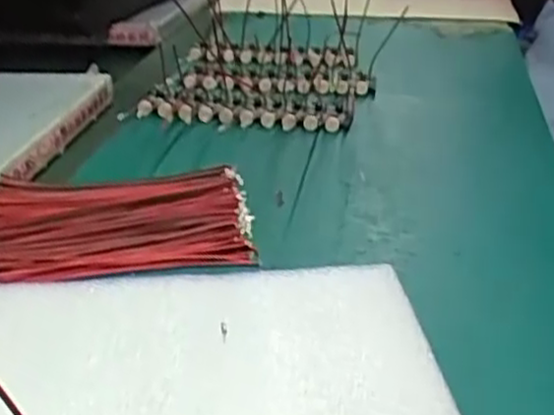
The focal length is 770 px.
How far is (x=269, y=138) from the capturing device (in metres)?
0.538

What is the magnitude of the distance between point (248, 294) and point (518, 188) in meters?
0.206

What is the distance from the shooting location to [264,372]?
301mm

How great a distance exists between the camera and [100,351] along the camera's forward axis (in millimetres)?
312

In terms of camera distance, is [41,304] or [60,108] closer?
[41,304]

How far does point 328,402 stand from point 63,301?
13.1 cm

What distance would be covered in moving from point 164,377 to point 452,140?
311 millimetres

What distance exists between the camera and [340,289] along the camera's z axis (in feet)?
1.146

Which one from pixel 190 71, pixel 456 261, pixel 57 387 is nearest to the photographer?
pixel 57 387

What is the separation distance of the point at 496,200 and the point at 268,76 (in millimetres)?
275

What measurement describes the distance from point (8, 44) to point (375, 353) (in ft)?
2.137

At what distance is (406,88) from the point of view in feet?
2.121

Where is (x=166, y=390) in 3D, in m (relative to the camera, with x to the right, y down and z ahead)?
(-0.041, 0.069, 0.289)

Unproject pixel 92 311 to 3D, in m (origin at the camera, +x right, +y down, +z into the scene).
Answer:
(-0.081, 0.045, 0.337)

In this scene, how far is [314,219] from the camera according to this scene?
17.29 inches

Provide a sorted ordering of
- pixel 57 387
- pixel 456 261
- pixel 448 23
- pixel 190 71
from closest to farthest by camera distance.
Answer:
pixel 57 387 → pixel 456 261 → pixel 190 71 → pixel 448 23

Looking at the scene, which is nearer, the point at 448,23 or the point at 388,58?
the point at 388,58

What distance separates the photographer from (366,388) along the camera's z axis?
0.286 metres

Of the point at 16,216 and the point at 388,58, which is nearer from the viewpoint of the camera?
the point at 16,216

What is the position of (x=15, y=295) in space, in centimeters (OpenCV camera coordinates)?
(-11.7, 3.9, 34.5)

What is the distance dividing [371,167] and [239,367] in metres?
0.219

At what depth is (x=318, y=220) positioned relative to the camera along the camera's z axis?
0.440 meters

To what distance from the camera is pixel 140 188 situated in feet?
1.406
